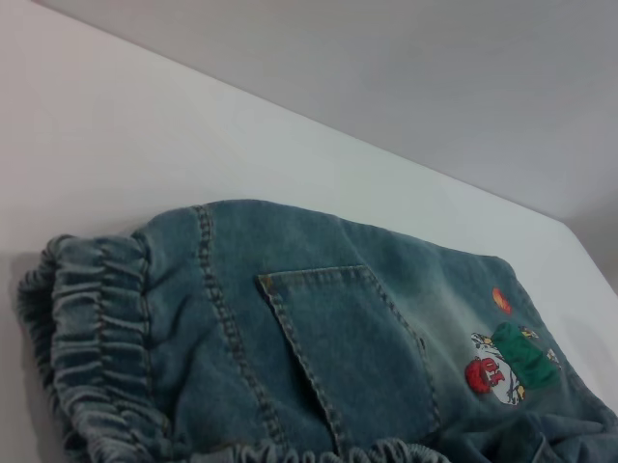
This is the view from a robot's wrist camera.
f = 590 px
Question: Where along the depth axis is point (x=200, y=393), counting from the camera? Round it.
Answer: about 24 centimetres

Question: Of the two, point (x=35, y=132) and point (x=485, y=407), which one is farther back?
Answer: point (x=485, y=407)

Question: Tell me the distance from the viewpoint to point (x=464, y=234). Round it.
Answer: about 58 centimetres

